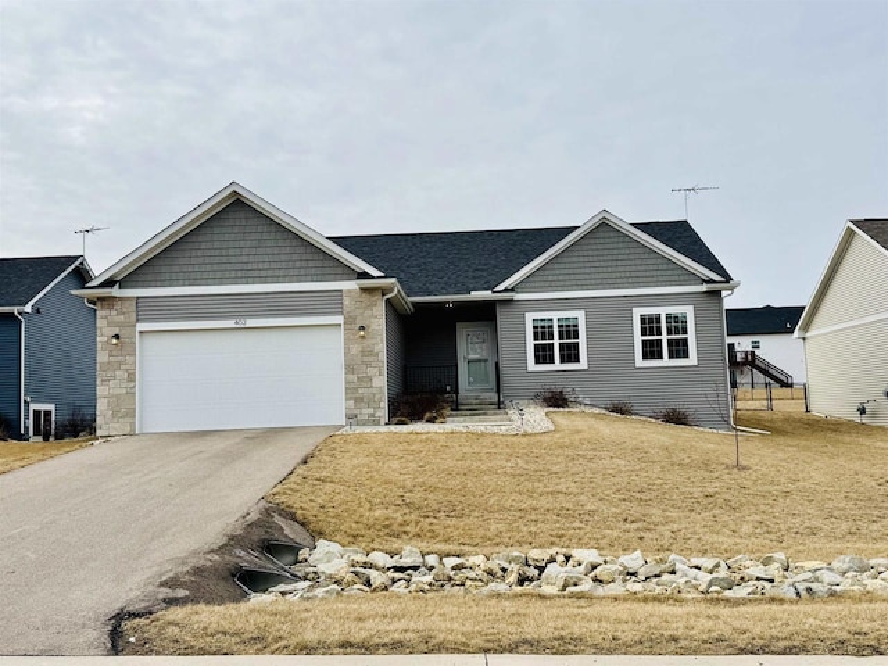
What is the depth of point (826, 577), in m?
8.36
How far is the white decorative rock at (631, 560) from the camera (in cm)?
910.9
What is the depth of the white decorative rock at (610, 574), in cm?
875.4
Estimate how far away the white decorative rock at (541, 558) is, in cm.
953.1
